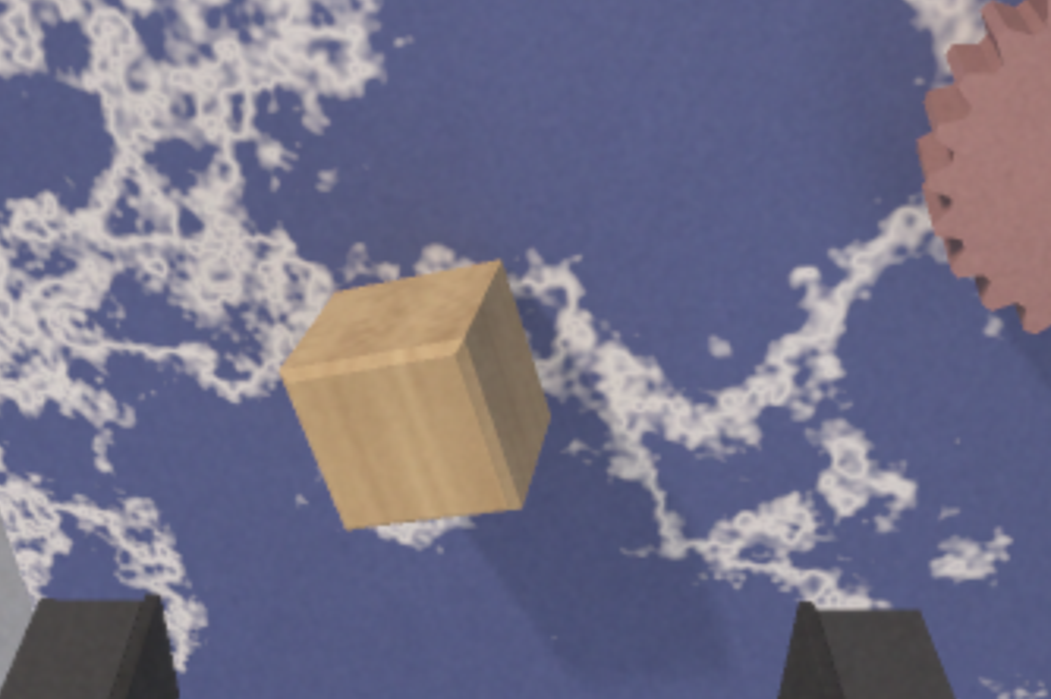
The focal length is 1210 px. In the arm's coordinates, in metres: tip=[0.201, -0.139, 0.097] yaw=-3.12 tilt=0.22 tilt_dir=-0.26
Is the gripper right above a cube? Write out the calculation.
Cube: pixel (420, 398)
Going straight down, the gripper lands at: (567, 363)
Error right in the picture ~ -0.014 m
Error up in the picture ~ 0.007 m, ignoring height (the point only appears below the landing spot because of the viewpoint)
Picture right, in the arm's axes = (cos(yaw), sin(yaw)) = (cos(-3.12), sin(-3.12)) = (-1.000, -0.022)
Picture up, in the arm's axes = (-sin(yaw), cos(yaw)) = (0.022, -1.000)
Move = error right * picture right + error up * picture up = -0.014 * (-1.000, -0.022) + 0.007 * (0.022, -1.000) = (0.014, -0.007) m
Target = tip + move = (0.201, -0.139) + (0.014, -0.007) = (0.215, -0.146) m
Length of the move = sqrt(0.014**2 + (-0.007)**2) = 0.016 m
Lined up (within 0.02 m)? 0.016 < 0.02, so yes
